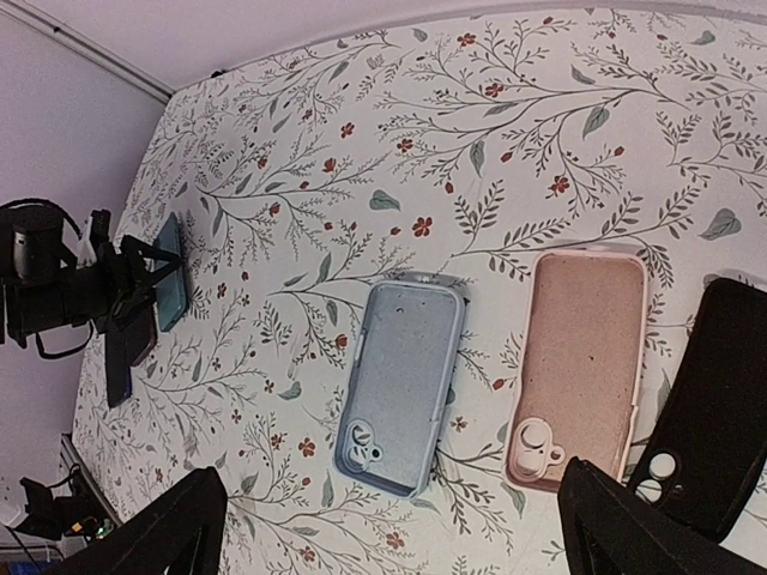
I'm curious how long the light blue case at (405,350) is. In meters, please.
About 0.153 meters.
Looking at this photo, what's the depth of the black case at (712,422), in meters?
About 0.174 meters.
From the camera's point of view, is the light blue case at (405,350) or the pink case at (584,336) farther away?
The light blue case.
